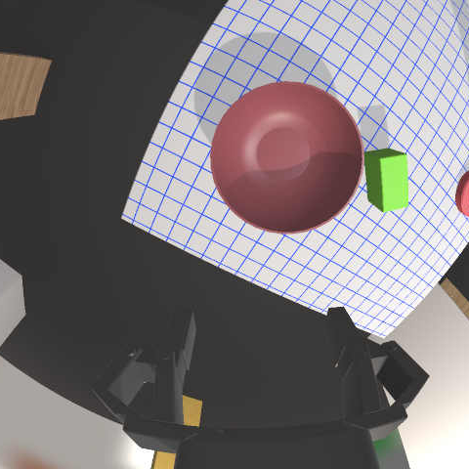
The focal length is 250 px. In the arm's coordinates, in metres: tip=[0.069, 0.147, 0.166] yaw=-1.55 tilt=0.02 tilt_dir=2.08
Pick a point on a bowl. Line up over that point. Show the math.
Bowl: pixel (287, 157)
Going straight down, the gripper lands at: (251, 186)
Gap right in the image ~ 0.050 m
Gap up in the image ~ 0.039 m
Image right, in the arm's axes = (cos(yaw), sin(yaw)) = (cos(-1.55), sin(-1.55)) = (0.021, -1.000)
Image up, in the arm's axes = (-sin(yaw), cos(yaw)) = (1.000, 0.021)
Move = gap right * image right + gap up * image up = 0.050 * (0.021, -1.000) + 0.039 * (1.000, 0.021) = (0.040, -0.049) m
Goal = tip + move = (0.069, 0.147) + (0.040, -0.049) = (0.109, 0.098) m
Distance to move = sqrt(0.040**2 + (-0.049)**2) = 0.063 m
Already lined up (within 0.02 m)? 0.063 >= 0.02, so no
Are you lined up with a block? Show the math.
Block: pixel (387, 179)
Going straight down, the gripper lands at: (251, 186)
Gap right in the image ~ 0.179 m
Gap up in the image ~ 0.027 m
Image right, in the arm's axes = (cos(yaw), sin(yaw)) = (cos(-1.55), sin(-1.55)) = (0.021, -1.000)
Image up, in the arm's axes = (-sin(yaw), cos(yaw)) = (1.000, 0.021)
Move = gap right * image right + gap up * image up = 0.179 * (0.021, -1.000) + 0.027 * (1.000, 0.021) = (0.031, -0.178) m
Goal = tip + move = (0.069, 0.147) + (0.031, -0.178) = (0.100, -0.031) m
Distance to move = sqrt(0.031**2 + (-0.178)**2) = 0.181 m
Lined up (within 0.02 m)? 0.181 >= 0.02, so no
